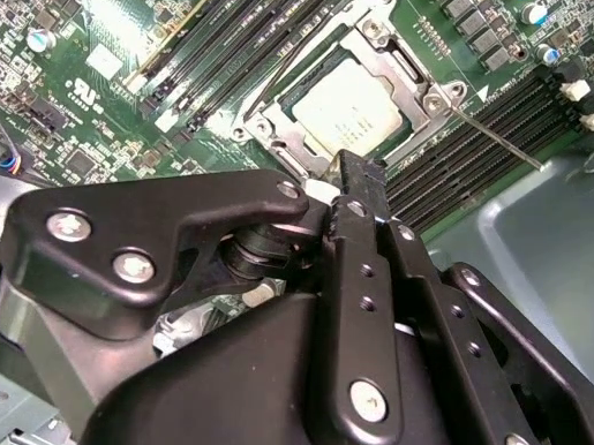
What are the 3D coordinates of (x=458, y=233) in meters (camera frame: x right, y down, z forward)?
(0.089, 0.006, 0.247)

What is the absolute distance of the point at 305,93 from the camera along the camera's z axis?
0.213 metres

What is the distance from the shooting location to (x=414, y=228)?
0.830 feet

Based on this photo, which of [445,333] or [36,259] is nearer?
[36,259]

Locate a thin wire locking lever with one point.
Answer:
[497, 140]

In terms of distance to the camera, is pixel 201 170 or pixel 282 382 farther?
pixel 201 170

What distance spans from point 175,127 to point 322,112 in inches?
2.73

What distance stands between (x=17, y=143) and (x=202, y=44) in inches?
4.46

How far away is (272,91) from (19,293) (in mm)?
166

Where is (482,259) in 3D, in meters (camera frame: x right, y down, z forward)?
(0.092, 0.019, 0.223)

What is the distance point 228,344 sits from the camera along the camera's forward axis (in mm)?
71

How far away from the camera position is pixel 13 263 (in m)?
0.068

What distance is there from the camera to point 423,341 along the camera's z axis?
92mm

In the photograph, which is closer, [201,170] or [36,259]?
[36,259]

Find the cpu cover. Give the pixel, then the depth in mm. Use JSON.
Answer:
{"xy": [395, 44], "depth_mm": 202}

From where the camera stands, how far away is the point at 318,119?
21.7 cm

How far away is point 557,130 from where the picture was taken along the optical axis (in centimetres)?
21.8

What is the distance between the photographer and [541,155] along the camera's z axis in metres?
0.229

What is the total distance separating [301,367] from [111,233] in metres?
0.037
